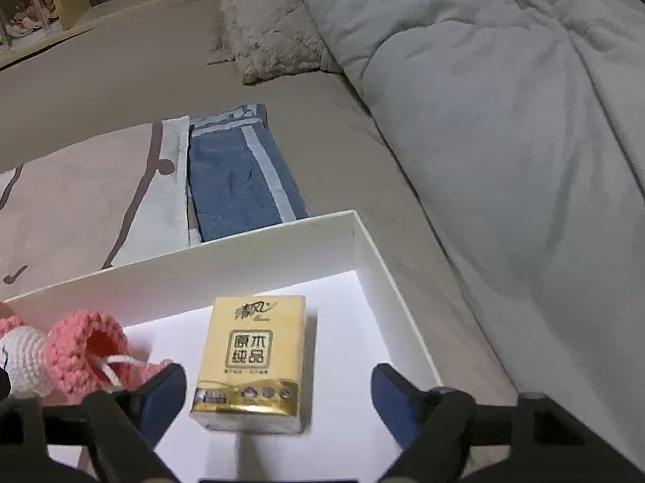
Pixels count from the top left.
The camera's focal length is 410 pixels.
How far away from the viewer does the grey duvet near (x=545, y=108) sit?
=> That's 0.214 m.
What's your best estimate of how long the yellow tissue pack near (x=253, y=358) is?
=> That's around 0.072 m.
Which one is less deep in the scene, the yellow tissue pack near (x=253, y=358) or the shallow white box tray near (x=327, y=258)?
=> That would be the yellow tissue pack.
Can the hand, opened 0.02 m, get around the yellow tissue pack near (x=253, y=358)? (yes/no)
=> No.
